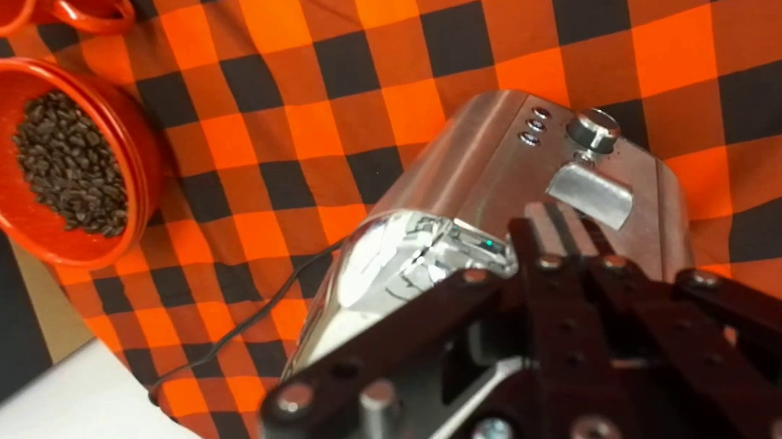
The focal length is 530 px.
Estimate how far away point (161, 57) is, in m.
0.410
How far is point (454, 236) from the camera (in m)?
0.184
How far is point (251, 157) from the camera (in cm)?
41.9
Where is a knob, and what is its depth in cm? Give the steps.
Position in the image: (592, 128)
Edges: (573, 119), (616, 140)
Size in the image = √((616 - 573)² + (140 - 119)²) = 48 px
Physical size ≈ 2.5 cm
Distance = focal length × physical size / size in the image = 530 × 2.5 / 48 = 27.6 cm
